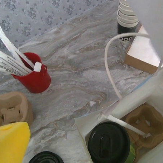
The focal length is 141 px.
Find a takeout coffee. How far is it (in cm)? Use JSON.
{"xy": [108, 142], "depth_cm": 27.2}
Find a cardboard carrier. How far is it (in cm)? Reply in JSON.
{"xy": [149, 122], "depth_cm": 42.6}
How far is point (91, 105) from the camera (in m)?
0.472
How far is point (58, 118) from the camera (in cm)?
45.2
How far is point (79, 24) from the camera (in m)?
0.682
